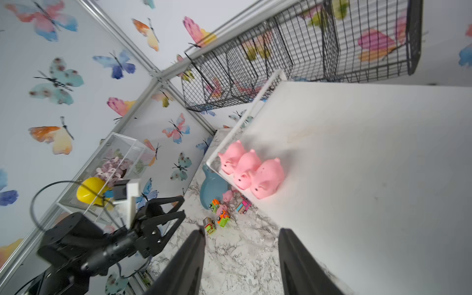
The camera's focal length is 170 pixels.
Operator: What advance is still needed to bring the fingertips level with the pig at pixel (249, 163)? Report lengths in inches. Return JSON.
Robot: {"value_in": 4.6}
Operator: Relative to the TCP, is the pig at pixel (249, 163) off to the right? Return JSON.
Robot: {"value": true}
